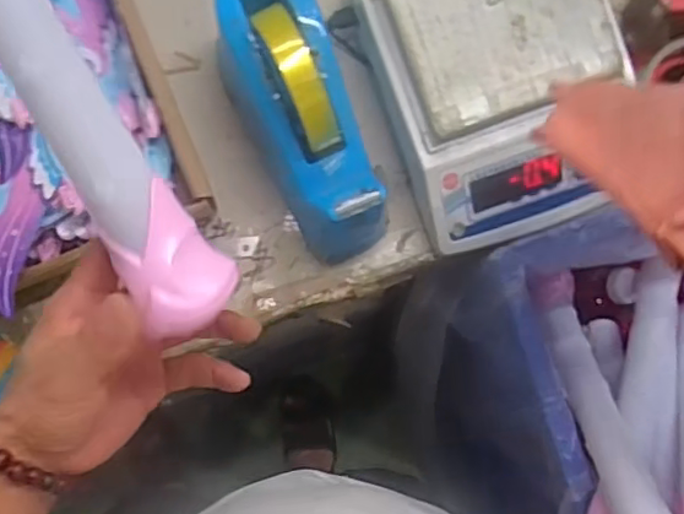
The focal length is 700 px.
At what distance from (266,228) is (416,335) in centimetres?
18.1

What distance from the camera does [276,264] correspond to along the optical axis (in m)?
0.569

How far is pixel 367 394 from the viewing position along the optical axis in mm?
1315

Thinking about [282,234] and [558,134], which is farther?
[282,234]

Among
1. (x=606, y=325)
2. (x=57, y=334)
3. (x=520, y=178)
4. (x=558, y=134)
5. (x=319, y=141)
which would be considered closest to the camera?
(x=57, y=334)

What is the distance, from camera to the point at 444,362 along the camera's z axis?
0.628 metres

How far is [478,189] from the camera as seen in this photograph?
1.802 feet

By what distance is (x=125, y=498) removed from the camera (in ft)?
3.853

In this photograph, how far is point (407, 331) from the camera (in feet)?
2.180

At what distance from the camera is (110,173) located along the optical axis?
0.935 feet

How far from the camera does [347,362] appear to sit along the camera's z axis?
4.231ft

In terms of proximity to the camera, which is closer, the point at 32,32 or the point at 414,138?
the point at 32,32

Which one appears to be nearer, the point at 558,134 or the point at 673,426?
the point at 558,134

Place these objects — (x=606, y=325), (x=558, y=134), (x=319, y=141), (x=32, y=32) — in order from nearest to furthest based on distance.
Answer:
(x=32, y=32) → (x=558, y=134) → (x=319, y=141) → (x=606, y=325)

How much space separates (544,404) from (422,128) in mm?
218

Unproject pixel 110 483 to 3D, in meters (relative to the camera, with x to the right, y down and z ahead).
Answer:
(-0.404, 0.397, 1.164)

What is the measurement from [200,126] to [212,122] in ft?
0.035

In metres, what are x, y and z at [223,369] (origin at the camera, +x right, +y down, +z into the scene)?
(-0.063, 0.061, 0.365)

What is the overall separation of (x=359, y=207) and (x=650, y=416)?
0.900ft

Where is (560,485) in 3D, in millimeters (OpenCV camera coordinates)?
(155, 163, 484)

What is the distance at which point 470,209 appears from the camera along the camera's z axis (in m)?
0.551

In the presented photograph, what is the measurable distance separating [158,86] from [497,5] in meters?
0.253

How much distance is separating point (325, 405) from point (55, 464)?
0.994 metres
